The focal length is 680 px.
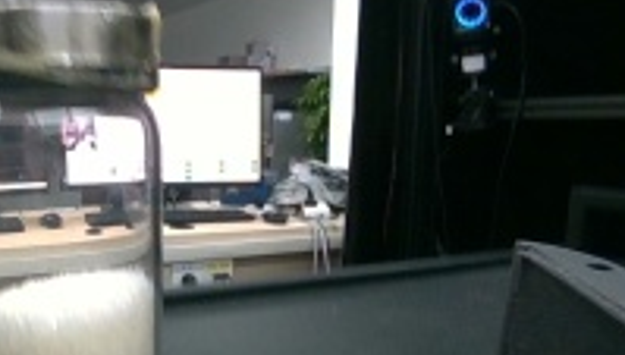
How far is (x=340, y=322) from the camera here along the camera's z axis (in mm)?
247

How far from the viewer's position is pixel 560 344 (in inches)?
3.78

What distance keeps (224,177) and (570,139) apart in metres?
0.91

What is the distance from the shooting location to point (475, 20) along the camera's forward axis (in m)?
1.27

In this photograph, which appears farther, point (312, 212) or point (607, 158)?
point (312, 212)

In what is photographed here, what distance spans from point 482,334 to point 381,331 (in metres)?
0.03

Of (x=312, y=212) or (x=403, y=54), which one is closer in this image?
(x=403, y=54)

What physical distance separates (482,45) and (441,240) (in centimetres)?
37.3

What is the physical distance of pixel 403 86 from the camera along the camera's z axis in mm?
1370

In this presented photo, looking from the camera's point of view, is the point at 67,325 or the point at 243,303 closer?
the point at 67,325

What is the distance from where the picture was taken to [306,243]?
1.69m

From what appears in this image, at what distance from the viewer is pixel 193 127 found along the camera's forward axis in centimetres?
183.5

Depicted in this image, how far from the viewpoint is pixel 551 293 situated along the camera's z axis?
9.8cm

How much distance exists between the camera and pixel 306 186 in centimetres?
194.7

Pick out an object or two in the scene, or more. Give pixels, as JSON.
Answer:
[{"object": "white-powder jar", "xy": [54, 215]}]

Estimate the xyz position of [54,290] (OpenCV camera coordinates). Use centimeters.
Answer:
(-5.8, 2.5, 14.5)

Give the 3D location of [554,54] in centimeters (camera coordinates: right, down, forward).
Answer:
(39.5, -20.2, 126.5)

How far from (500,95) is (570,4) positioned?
0.585 ft
